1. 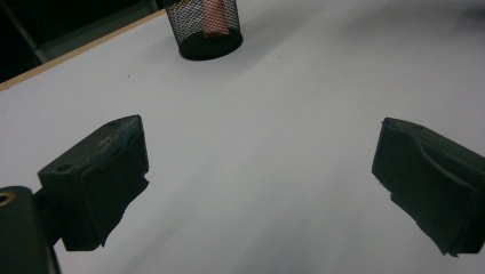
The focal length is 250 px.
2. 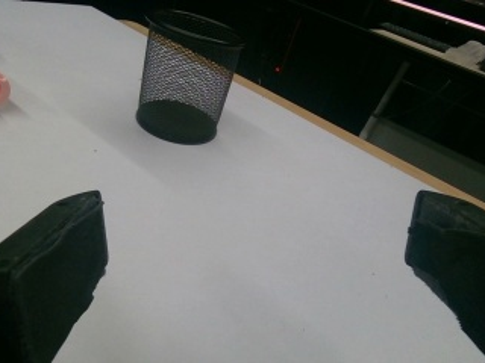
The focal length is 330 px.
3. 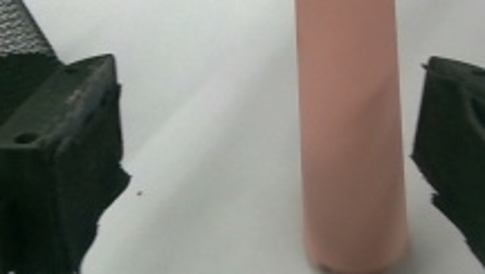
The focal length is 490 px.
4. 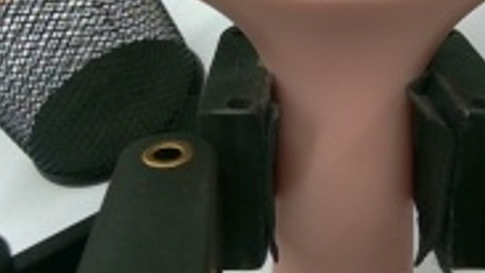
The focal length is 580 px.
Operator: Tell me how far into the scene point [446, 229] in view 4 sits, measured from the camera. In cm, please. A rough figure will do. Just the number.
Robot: 8
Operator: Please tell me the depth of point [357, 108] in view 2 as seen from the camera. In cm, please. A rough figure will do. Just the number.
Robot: 169
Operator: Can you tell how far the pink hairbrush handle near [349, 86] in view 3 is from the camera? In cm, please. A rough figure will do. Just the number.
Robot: 12
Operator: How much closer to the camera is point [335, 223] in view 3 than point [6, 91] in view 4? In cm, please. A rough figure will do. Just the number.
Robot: 7
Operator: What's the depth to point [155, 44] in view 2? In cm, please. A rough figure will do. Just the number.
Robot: 27
